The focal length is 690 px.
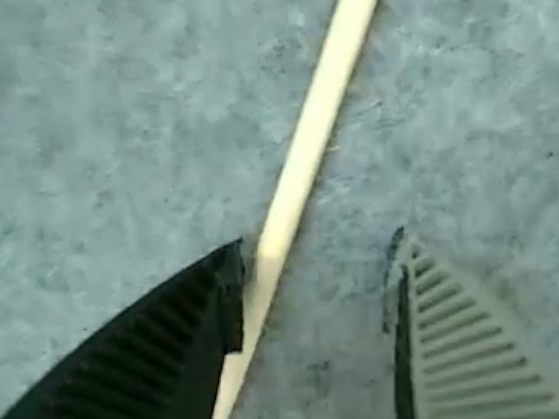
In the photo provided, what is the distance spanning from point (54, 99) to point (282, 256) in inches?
1.93

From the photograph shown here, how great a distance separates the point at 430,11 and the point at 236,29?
0.102 feet

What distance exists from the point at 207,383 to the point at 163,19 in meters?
0.059

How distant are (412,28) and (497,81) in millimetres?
18

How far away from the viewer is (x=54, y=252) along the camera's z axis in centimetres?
12.8

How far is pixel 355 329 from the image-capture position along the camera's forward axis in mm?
138

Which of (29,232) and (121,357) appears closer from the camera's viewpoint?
(121,357)

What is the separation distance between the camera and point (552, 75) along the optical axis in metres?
0.113

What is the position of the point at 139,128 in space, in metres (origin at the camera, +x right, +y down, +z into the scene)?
(-0.024, -0.014, 0.116)

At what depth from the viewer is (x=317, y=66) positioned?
4.41 inches

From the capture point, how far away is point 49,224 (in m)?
0.125

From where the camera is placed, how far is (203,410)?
11.2 cm

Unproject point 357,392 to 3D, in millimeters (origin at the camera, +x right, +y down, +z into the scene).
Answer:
(16, 38, 146)

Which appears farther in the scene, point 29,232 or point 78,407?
point 29,232

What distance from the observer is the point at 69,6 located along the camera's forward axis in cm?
10.7

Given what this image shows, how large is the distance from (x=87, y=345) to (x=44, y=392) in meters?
0.011

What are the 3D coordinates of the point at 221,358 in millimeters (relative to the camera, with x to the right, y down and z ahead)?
(-10, 26, 122)

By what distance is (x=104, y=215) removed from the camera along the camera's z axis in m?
0.124

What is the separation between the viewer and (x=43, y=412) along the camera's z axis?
90mm
